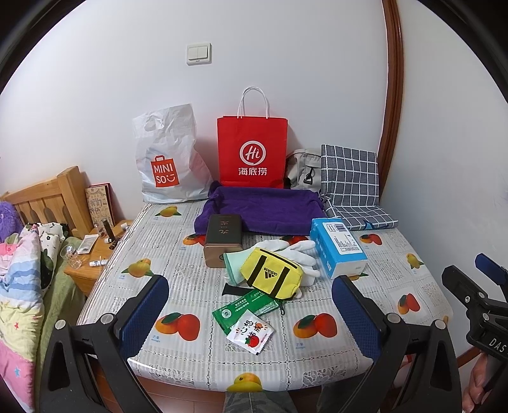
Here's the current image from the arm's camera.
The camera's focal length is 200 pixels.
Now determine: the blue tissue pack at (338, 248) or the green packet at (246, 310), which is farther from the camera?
the blue tissue pack

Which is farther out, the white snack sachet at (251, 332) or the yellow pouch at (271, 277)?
the yellow pouch

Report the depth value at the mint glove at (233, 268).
36.9cm

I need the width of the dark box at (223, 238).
7.8cm

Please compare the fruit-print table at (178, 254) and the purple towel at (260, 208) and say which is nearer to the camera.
the fruit-print table

